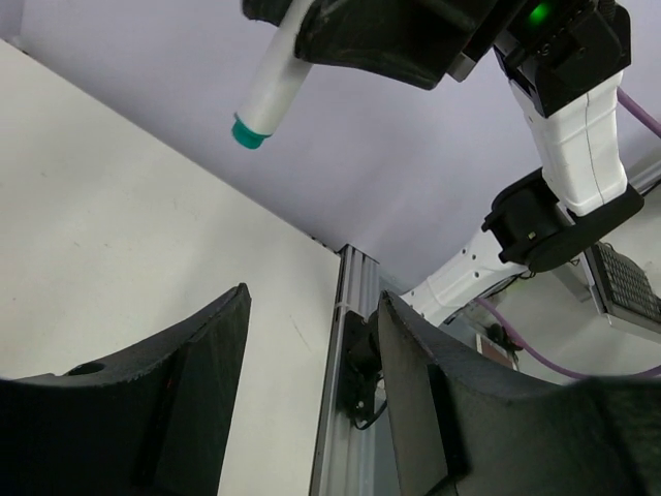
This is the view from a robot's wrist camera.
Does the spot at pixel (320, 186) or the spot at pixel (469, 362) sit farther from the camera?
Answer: the spot at pixel (320, 186)
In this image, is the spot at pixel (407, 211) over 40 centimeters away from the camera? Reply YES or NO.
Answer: YES
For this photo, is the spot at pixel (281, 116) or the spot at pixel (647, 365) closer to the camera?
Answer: the spot at pixel (281, 116)
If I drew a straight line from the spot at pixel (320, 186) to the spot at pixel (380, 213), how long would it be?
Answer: 13.7 centimeters
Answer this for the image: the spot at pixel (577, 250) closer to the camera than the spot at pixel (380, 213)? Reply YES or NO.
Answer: YES
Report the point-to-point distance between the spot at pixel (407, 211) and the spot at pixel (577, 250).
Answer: 41.8 centimeters
